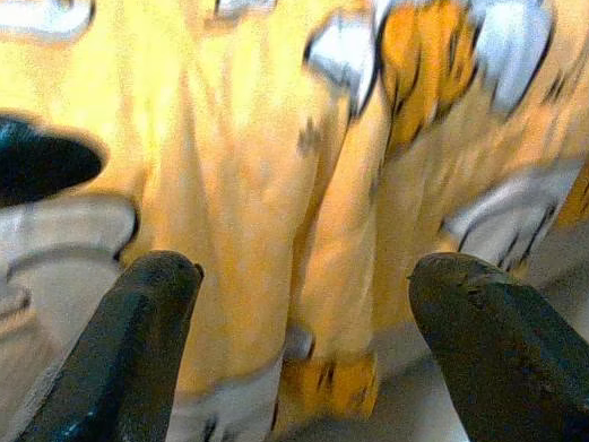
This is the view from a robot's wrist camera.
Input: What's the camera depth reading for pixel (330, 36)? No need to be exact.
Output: approximately 36 cm
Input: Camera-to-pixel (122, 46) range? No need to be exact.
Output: approximately 36 cm
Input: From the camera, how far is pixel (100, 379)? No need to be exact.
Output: approximately 6 cm
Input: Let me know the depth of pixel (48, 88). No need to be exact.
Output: approximately 34 cm
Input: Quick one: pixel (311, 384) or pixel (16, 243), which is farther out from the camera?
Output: pixel (311, 384)
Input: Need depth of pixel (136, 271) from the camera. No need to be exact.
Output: approximately 9 cm
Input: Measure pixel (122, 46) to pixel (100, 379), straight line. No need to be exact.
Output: approximately 36 cm
